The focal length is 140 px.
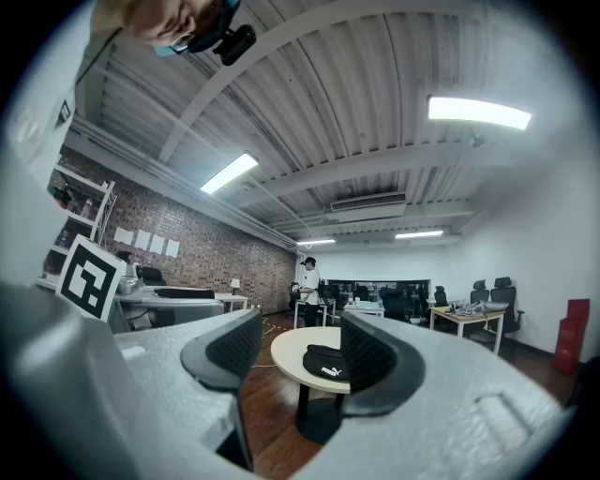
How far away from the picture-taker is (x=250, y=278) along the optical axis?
367.5 centimetres

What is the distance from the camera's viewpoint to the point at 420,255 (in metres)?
3.76

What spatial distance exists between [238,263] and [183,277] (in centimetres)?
136.8

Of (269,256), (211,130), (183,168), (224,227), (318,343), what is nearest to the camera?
(318,343)

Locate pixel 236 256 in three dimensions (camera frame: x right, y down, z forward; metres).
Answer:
(-1.644, 0.370, 3.341)

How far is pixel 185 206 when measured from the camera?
225.7 centimetres

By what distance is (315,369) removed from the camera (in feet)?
1.92

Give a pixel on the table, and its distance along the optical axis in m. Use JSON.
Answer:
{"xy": [287, 352], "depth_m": 0.808}

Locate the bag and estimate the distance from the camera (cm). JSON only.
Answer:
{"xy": [322, 361], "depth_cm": 61.5}

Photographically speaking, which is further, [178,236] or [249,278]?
[249,278]

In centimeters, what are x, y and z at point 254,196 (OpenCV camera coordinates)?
(-92.9, -87.9, 259.7)

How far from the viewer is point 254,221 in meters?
3.36

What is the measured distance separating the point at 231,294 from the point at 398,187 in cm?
420.5

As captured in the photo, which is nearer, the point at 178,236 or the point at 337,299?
the point at 178,236

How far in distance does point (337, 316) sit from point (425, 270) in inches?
128.34

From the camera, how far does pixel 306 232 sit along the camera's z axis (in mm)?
4979

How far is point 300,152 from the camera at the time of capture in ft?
6.16

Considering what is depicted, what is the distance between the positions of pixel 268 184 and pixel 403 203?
253.7 centimetres

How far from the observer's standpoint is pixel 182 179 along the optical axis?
1768 mm
